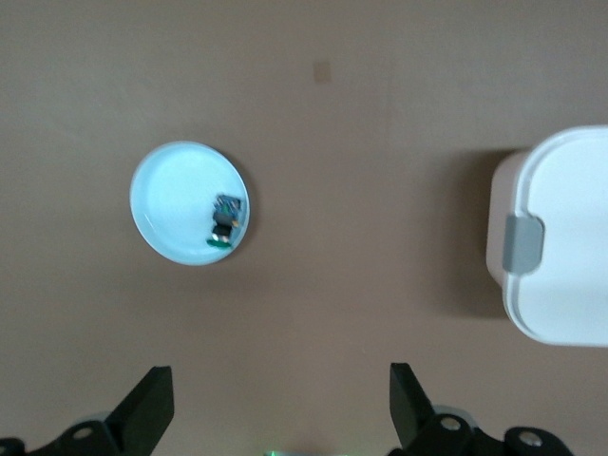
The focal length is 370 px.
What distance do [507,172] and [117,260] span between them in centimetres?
58.5

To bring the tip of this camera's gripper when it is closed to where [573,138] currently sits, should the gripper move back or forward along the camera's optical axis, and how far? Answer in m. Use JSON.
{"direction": "forward", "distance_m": 0.202}

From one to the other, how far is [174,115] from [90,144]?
14.4 centimetres

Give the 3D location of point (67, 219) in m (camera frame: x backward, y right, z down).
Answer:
(-0.594, -0.388, -0.020)

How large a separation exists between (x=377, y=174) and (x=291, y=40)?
0.725 feet

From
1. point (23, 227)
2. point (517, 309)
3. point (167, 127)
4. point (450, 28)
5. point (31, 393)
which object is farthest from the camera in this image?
point (31, 393)

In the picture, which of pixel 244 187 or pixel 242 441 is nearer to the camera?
pixel 244 187

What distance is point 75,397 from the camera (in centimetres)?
66.8

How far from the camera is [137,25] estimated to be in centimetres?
51.9

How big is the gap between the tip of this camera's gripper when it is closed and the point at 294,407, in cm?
52.3

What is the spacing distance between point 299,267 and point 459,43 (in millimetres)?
384

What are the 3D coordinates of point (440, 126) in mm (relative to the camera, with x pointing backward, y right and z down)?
(-511, 186, -147)

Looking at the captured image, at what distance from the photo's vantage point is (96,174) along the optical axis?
57.2 cm

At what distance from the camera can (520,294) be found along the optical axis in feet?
1.320

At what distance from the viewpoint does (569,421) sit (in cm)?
58.7

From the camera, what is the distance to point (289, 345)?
1.985 ft

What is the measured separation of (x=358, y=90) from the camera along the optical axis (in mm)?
511

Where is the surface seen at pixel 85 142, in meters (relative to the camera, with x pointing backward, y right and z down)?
(-0.563, -0.342, -0.138)

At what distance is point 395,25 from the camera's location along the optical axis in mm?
489

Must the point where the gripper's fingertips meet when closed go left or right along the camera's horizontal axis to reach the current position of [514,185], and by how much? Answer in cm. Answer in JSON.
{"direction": "right", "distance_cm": 22.9}

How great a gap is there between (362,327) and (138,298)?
37.3 cm

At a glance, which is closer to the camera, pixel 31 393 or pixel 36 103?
pixel 36 103

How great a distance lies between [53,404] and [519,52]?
0.953 metres

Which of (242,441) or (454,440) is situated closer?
(454,440)

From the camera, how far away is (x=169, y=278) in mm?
599

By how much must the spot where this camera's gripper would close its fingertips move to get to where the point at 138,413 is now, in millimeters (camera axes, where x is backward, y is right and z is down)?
(45, -45, -3)

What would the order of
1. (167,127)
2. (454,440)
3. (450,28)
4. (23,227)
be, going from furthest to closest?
(23,227), (167,127), (450,28), (454,440)
